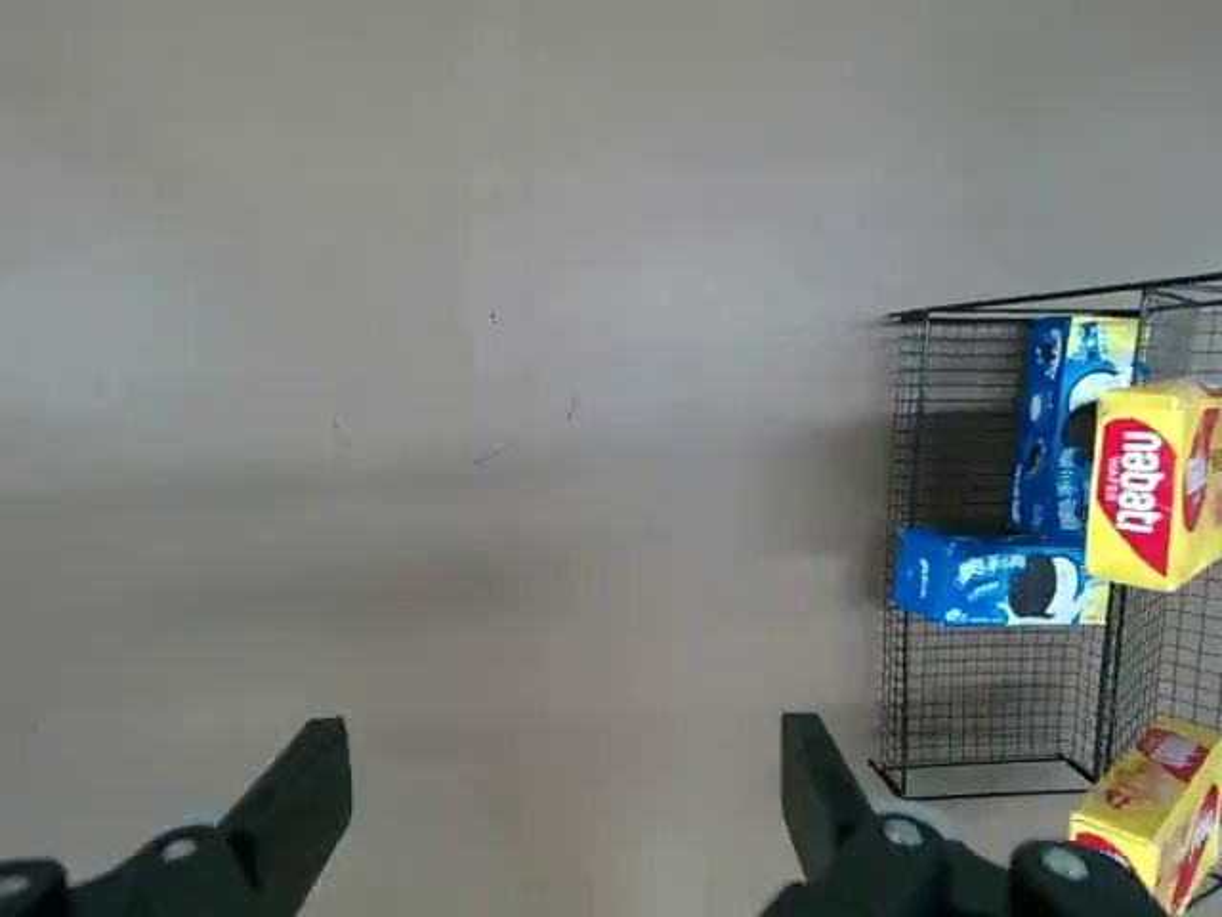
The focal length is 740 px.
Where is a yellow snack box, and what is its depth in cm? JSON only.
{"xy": [1156, 482], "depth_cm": 33.9}
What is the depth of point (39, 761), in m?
0.621
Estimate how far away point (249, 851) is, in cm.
10.5
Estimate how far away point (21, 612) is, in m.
0.605
